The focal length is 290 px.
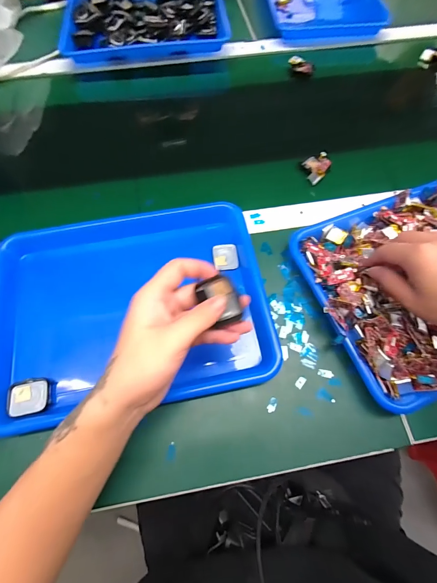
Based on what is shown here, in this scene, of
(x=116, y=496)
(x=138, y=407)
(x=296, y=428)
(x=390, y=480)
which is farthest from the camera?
(x=390, y=480)

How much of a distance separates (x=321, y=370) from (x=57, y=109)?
920 millimetres

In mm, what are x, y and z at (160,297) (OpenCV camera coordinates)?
(-48, 5, 237)

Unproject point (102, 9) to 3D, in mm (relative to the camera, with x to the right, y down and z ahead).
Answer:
(-242, -587, 595)

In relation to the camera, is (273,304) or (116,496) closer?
(116,496)

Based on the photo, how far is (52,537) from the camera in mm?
233

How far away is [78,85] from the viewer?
1.963 feet

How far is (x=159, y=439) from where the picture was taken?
0.32 m

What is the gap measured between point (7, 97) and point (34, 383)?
619 mm

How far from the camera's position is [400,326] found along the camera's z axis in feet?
1.09

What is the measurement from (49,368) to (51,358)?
0.047ft

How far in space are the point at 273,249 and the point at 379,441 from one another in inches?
10.42

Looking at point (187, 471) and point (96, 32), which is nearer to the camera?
point (187, 471)

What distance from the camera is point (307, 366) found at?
347 millimetres

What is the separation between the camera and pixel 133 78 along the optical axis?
1.992 ft

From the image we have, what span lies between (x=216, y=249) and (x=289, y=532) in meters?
0.37

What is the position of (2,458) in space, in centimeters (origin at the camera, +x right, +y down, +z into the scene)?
(-23.9, 18.5, 31.7)

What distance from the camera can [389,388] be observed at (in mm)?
320

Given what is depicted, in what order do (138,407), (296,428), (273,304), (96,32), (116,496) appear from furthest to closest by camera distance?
(96,32) > (273,304) > (296,428) > (116,496) > (138,407)

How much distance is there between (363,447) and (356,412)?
36 mm

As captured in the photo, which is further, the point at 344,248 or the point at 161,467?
the point at 344,248

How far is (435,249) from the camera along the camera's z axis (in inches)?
9.98

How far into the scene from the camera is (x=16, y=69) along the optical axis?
1.823 ft
